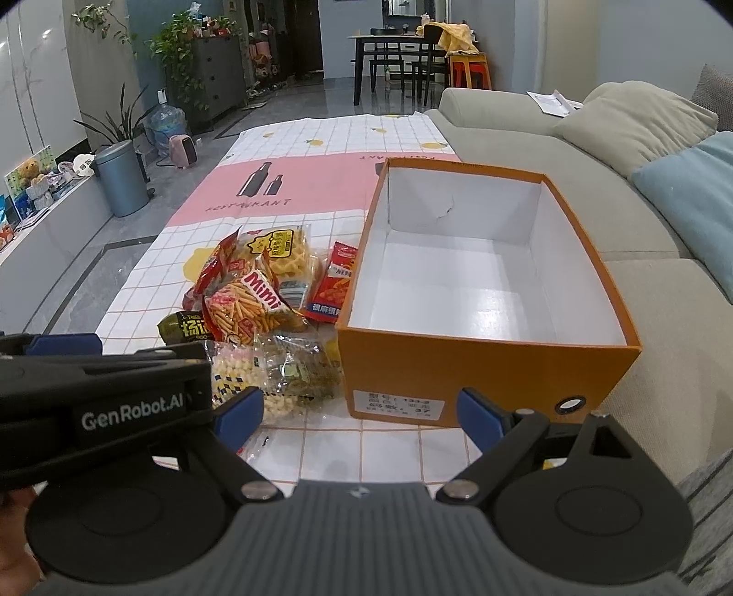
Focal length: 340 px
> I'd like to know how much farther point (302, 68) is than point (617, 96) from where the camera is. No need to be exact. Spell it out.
three hundred seventy-three centimetres
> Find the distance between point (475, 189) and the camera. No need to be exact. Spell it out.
thirty-nine centimetres
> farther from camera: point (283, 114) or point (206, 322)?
point (283, 114)
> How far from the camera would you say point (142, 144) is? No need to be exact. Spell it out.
two hundred six centimetres
